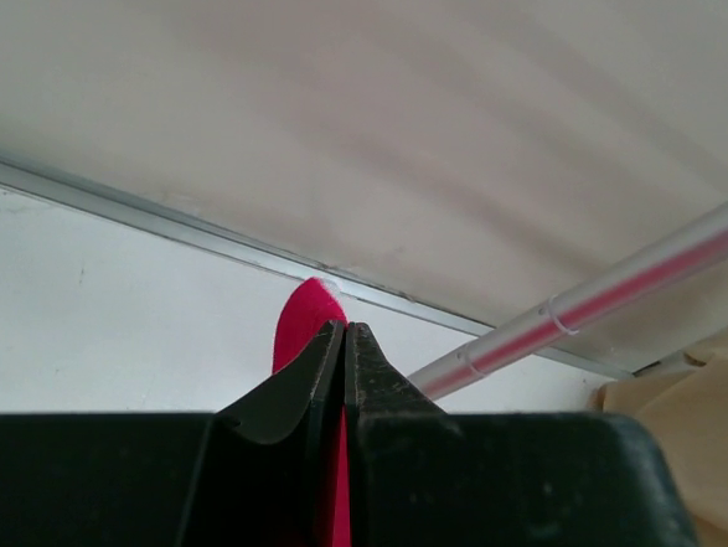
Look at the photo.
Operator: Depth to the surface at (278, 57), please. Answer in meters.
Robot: 0.39 m or so.
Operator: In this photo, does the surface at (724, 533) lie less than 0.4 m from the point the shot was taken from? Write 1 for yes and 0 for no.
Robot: 0
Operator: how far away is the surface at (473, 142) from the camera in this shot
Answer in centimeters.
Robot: Depth: 46 cm.
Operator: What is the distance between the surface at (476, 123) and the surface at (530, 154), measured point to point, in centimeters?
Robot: About 7 cm apart.
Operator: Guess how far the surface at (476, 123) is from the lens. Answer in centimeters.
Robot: It's about 44 cm away.
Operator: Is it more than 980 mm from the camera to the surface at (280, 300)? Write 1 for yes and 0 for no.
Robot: 0
